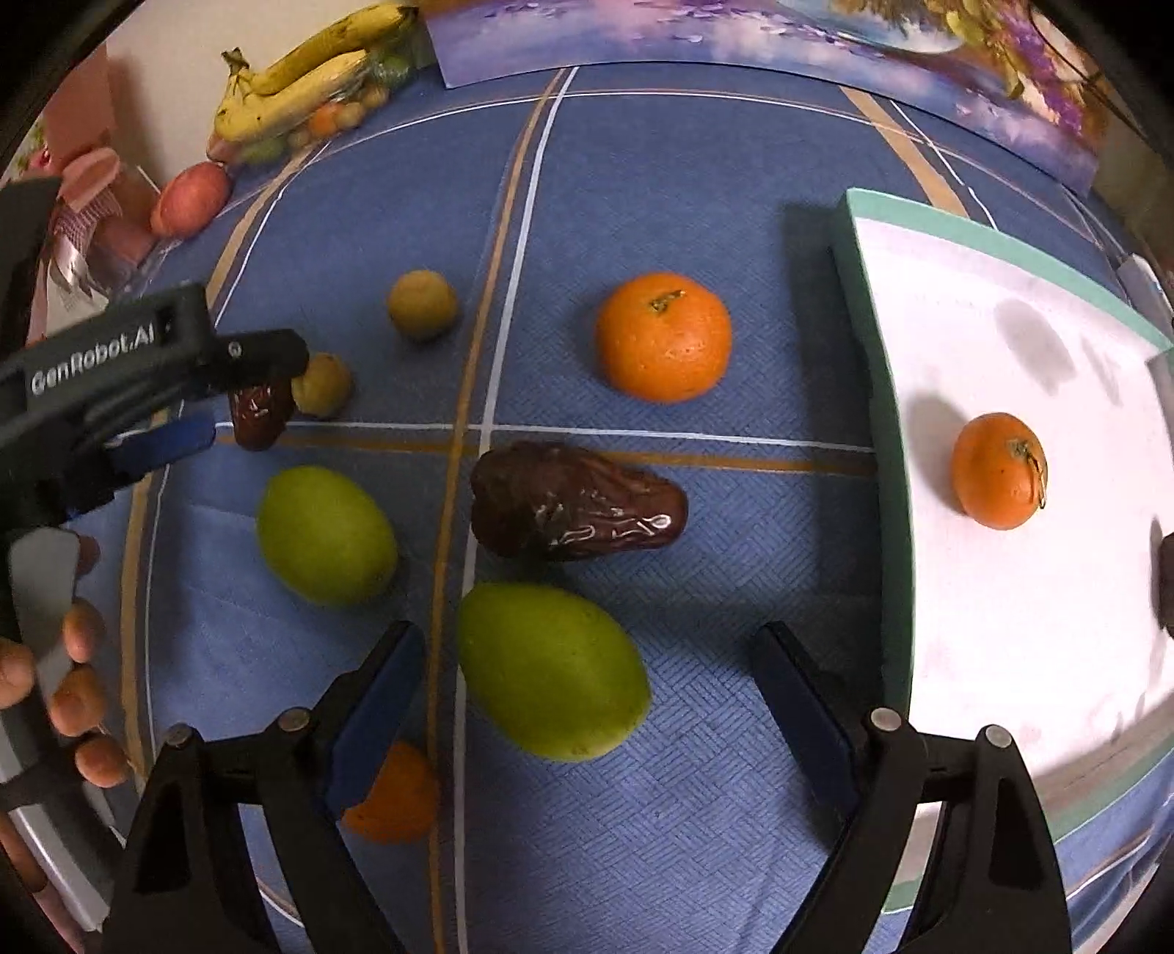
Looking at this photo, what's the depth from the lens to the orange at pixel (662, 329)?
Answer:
around 108mm
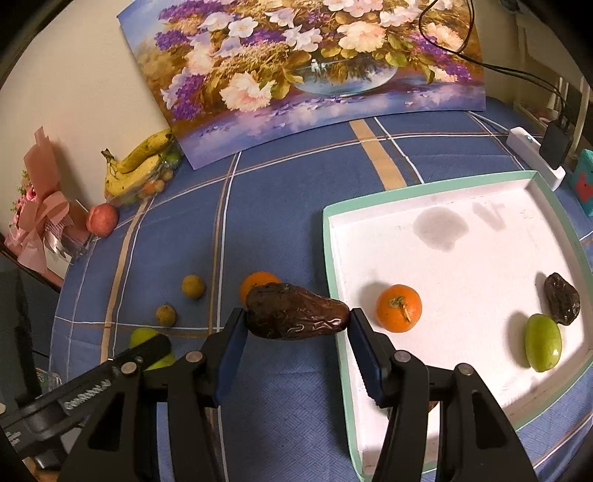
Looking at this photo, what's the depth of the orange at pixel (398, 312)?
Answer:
around 140mm
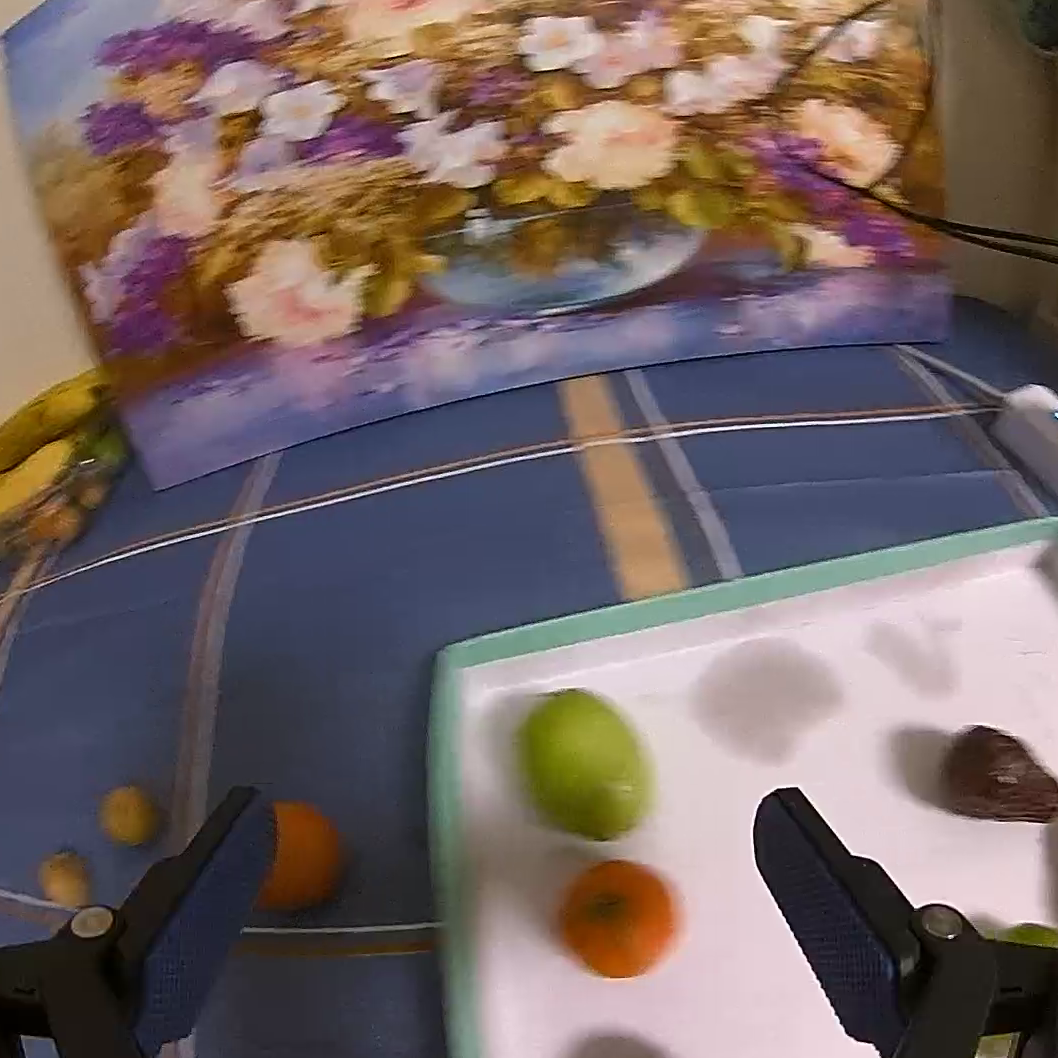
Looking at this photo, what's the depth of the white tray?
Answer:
around 210mm
